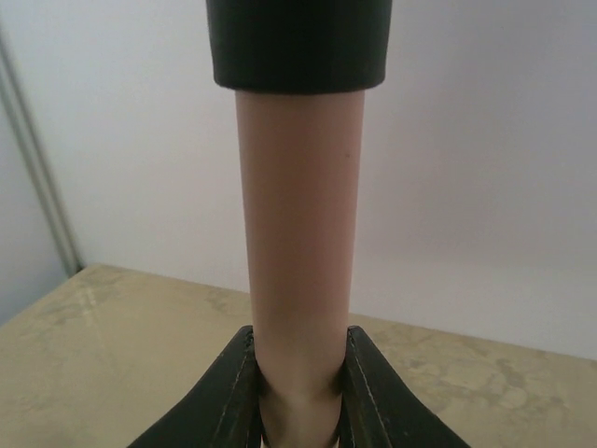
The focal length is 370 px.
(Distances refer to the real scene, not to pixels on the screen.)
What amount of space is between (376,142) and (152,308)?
45.8cm

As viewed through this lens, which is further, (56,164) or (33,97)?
(56,164)

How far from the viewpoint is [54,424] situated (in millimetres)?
438

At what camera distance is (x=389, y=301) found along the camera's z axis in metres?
0.570

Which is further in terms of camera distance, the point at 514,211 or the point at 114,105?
the point at 114,105

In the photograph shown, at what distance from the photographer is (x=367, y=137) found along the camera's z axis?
46.9cm

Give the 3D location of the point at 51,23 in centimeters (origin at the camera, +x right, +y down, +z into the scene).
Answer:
(-36.7, -29.4, 53.6)

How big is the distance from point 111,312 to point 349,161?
26.25 inches

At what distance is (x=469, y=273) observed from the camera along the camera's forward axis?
507mm

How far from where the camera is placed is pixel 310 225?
0.061m

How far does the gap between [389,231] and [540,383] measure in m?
0.277

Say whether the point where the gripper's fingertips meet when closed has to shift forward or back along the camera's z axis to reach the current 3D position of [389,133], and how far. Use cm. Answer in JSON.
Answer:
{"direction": "forward", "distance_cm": 36.3}

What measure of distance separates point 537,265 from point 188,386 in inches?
19.16

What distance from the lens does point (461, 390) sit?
18.40 inches

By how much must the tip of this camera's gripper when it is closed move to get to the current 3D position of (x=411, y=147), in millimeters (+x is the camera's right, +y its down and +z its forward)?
(141, -126, 362)

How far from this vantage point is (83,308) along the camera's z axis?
0.629 meters

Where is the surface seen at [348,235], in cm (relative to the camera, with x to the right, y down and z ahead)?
(0.9, 0.2, 6.6)

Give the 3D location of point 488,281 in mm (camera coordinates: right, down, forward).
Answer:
(263, 82, 504)

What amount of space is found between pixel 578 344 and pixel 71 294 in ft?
2.706

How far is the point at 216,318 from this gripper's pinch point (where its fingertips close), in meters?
0.536

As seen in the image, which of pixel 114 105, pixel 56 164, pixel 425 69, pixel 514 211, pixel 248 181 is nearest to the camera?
pixel 248 181

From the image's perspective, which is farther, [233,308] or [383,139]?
[233,308]

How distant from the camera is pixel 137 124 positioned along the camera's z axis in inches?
22.42

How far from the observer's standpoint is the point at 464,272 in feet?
1.669

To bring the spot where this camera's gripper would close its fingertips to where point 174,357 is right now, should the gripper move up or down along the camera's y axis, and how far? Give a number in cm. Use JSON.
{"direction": "down", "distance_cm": 16.4}

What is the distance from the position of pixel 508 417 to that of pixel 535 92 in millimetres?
376

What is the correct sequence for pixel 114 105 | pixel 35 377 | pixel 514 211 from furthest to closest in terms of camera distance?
pixel 114 105, pixel 35 377, pixel 514 211
